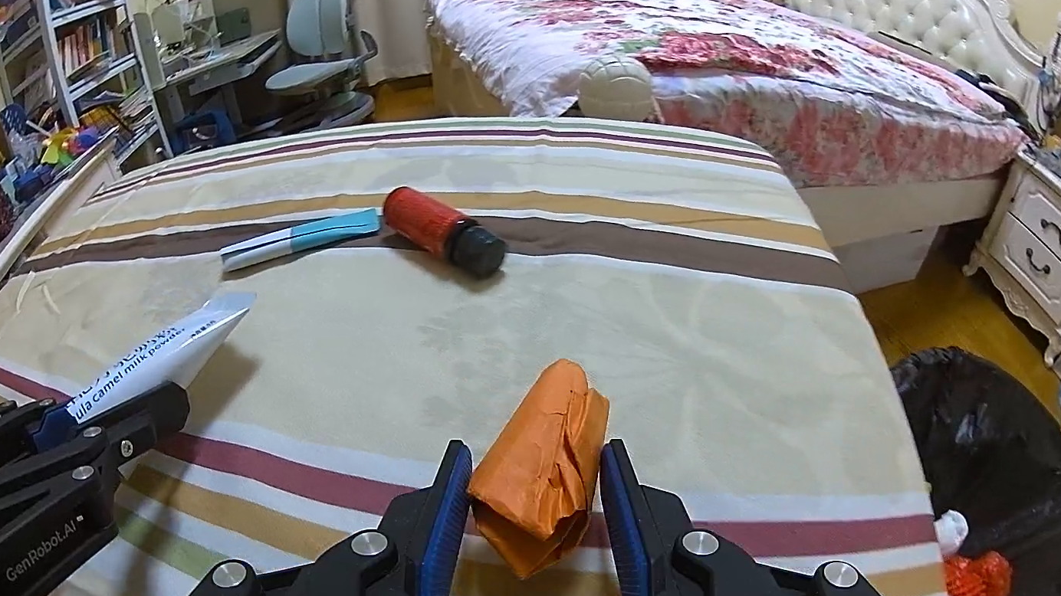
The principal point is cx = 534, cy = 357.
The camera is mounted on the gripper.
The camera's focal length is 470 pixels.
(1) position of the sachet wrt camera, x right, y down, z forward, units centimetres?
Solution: (-13.3, 0.7, 13.3)
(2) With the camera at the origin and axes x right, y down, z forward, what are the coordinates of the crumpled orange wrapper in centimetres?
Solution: (0.2, 3.0, 10.7)
